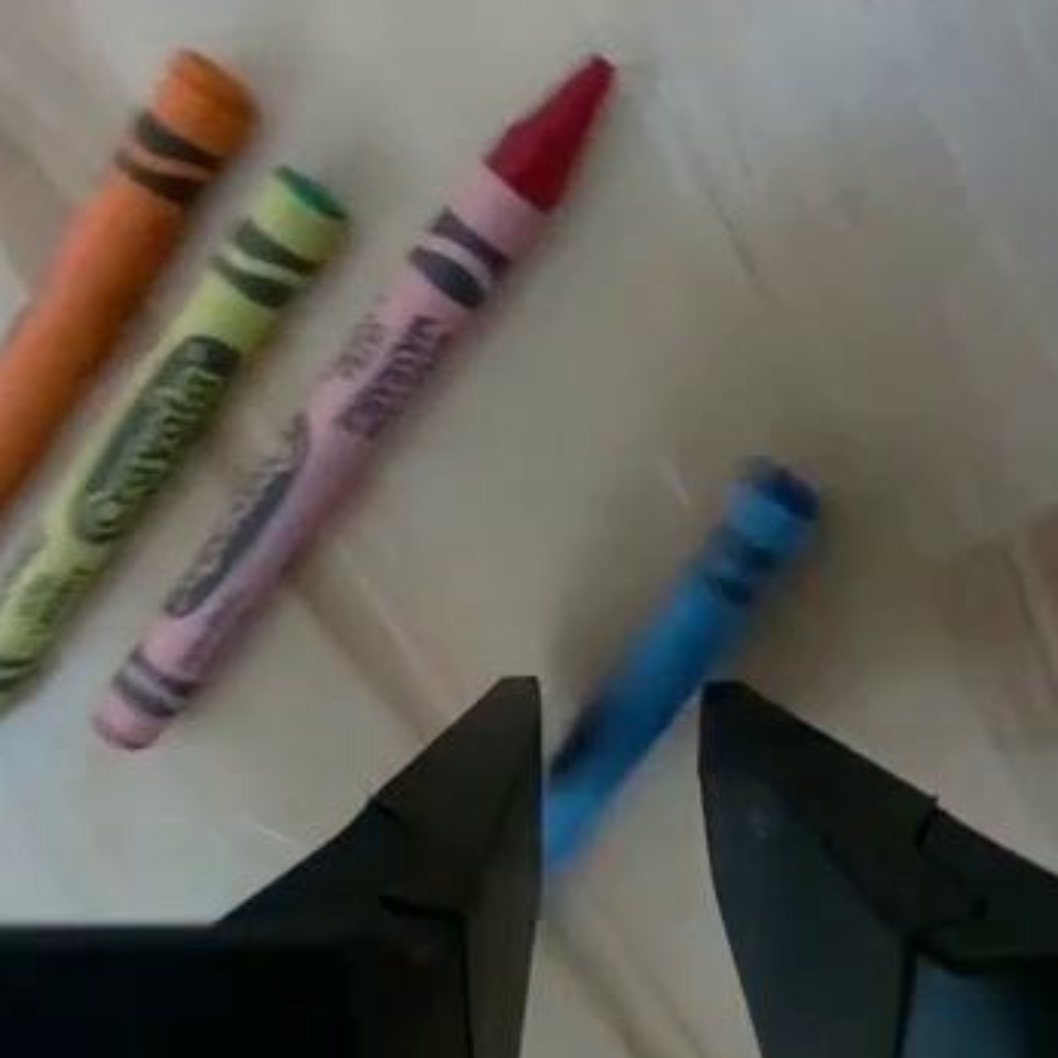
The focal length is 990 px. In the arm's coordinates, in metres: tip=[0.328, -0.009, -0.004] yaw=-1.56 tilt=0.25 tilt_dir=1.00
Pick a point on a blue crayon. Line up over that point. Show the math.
Blue crayon: at (753, 542)
Where the gripper would land: (626, 723)
Error right in the image ≈ 0.012 m
Error up in the image ≈ 0.022 m
Image right, in the arm's axes = (cos(yaw), sin(yaw)) = (cos(-1.56), sin(-1.56)) = (0.011, -1.000)
Image up, in the arm's axes = (-sin(yaw), cos(yaw)) = (1.000, 0.011)
Move = error right × image right + error up × image up = 0.012 × (0.011, -1.000) + 0.022 × (1.000, 0.011) = (0.022, -0.012) m
New position = tip + move = (0.328, -0.009) + (0.022, -0.012) = (0.350, -0.021) m
Distance to move = √(0.022² + (-0.012)²) = 0.025 m
Lined up already (within 0.02 m)? 0.025 ≥ 0.02, so no
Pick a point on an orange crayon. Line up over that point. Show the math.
Orange crayon: at (114, 249)
Where the gripper would land: (626, 723)
Error right in the image ≈ -0.052 m
Error up in the image ≈ 0.052 m
Image right, in the arm's axes = (cos(yaw), sin(yaw)) = (cos(-1.56), sin(-1.56)) = (0.011, -1.000)
Image up, in the arm's axes = (-sin(yaw), cos(yaw)) = (1.000, 0.011)
Move = error right × image right + error up × image up = -0.052 × (0.011, -1.000) + 0.052 × (1.000, 0.011) = (0.051, 0.053) m
New position = tip + move = (0.328, -0.009) + (0.051, 0.053) = (0.379, 0.044) m
Distance to move = √(0.051² + 0.053²) = 0.074 m
Lined up already (within 0.02 m)? 0.074 ≥ 0.02, so no
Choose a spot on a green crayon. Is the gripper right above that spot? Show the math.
Green crayon: at (285, 240)
Where the gripper would land: (626, 723)
Error right in the image ≈ -0.034 m
Error up in the image ≈ 0.051 m
Image right, in the arm's axes = (cos(yaw), sin(yaw)) = (cos(-1.56), sin(-1.56)) = (0.011, -1.000)
Image up, in the arm's axes = (-sin(yaw), cos(yaw)) = (1.000, 0.011)
Move = error right × image right + error up × image up = -0.034 × (0.011, -1.000) + 0.051 × (1.000, 0.011) = (0.051, 0.035) m
New position = tip + move = (0.328, -0.009) + (0.051, 0.035) = (0.379, 0.026) m
Distance to move = √(0.051² + 0.035²) = 0.062 m
Lined up (within 0.02 m)? 0.062 ≥ 0.02, so no
